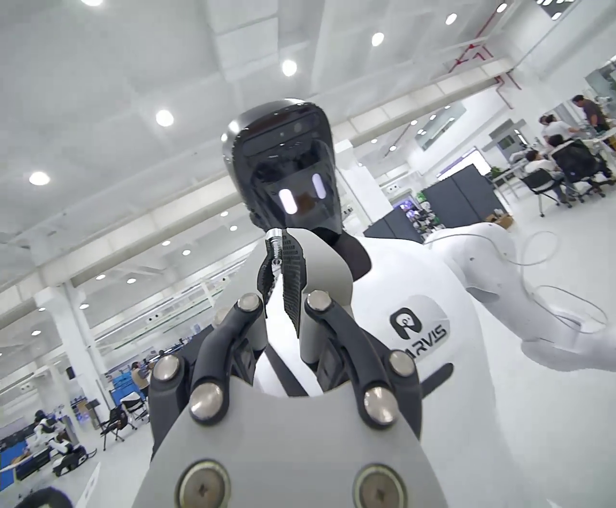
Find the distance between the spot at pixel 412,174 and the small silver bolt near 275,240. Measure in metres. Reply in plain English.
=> Straight-line distance, the spot at pixel 412,174 to the small silver bolt near 275,240: 7.33 metres.
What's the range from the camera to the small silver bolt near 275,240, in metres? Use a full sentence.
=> In this image, the depth of the small silver bolt near 275,240 is roughly 0.13 metres.
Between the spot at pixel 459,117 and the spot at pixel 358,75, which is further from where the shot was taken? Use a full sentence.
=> Looking at the spot at pixel 358,75 and the spot at pixel 459,117, the one further back is the spot at pixel 459,117.
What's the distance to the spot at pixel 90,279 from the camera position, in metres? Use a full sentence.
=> The estimated depth of the spot at pixel 90,279 from the camera is 4.95 metres.
